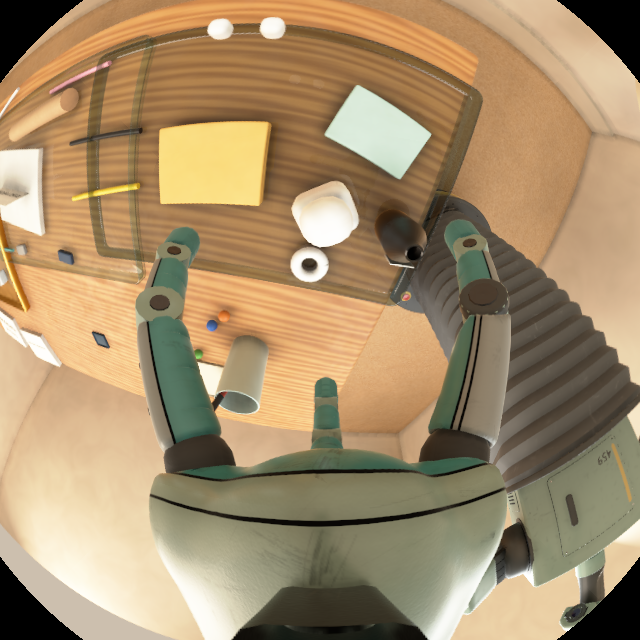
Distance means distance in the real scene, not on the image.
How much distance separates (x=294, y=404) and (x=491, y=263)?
2.011 ft

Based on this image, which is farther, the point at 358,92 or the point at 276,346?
the point at 276,346

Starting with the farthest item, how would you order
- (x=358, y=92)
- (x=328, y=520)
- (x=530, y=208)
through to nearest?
(x=530, y=208) → (x=358, y=92) → (x=328, y=520)

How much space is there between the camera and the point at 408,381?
1814 mm

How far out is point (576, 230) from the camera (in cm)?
76.7

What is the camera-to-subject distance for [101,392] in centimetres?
184.4

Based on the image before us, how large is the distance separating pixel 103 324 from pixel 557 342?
968 millimetres

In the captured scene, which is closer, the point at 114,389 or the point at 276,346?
the point at 276,346

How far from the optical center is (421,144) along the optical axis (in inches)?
8.71

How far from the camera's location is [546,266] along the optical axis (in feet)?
3.39

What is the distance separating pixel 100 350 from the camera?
0.50 metres

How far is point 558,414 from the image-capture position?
7.94 inches

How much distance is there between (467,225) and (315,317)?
34.1 centimetres

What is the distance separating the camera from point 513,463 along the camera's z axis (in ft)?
0.77

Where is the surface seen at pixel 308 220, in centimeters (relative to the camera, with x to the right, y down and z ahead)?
(-1.1, -9.6, 21.7)

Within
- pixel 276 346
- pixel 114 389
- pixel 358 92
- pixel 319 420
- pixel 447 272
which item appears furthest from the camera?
pixel 114 389

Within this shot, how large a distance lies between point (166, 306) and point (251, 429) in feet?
8.13

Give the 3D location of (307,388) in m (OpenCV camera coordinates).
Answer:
(-0.030, 0.166, 0.566)

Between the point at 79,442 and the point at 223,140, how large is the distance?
3004mm

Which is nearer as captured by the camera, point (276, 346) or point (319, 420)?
point (319, 420)

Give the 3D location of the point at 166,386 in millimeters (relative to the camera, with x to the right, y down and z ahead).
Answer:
(-39, 17, 51)

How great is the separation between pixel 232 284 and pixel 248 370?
0.15 metres

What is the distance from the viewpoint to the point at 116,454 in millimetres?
1467
